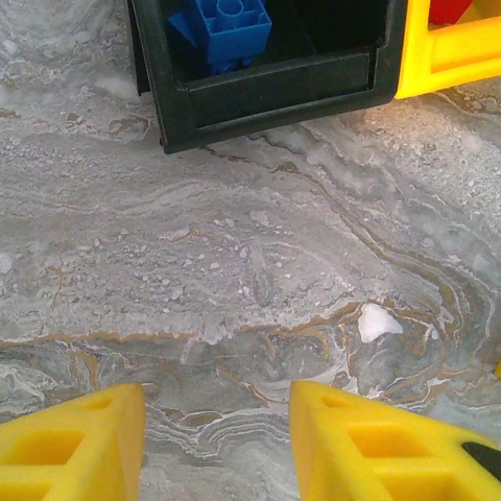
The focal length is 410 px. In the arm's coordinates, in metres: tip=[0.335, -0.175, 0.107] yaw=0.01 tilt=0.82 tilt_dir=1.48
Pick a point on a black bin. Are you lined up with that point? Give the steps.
Black bin: at (330, 62)
Spot straight below the gripper: (192, 407)
Error right in the picture ≈ 0.058 m
Error up in the picture ≈ 0.149 m
Picture right, in the arm's axes = (cos(yaw), sin(yaw)) = (cos(0.01), sin(0.01)) = (1.000, 0.010)
Picture up, in the arm's axes = (-sin(yaw), cos(yaw)) = (-0.010, 1.000)
Move = error right * picture right + error up * picture up = 0.058 * (1.000, 0.010) + 0.149 * (-0.010, 1.000) = (0.057, 0.150) m
New position = tip + move = (0.335, -0.175) + (0.057, 0.150) = (0.392, -0.025) m
Distance to move = sqrt(0.057^2 + 0.150^2) = 0.160 m
Lined up (within 0.02 m)? 0.160 >= 0.02, so no
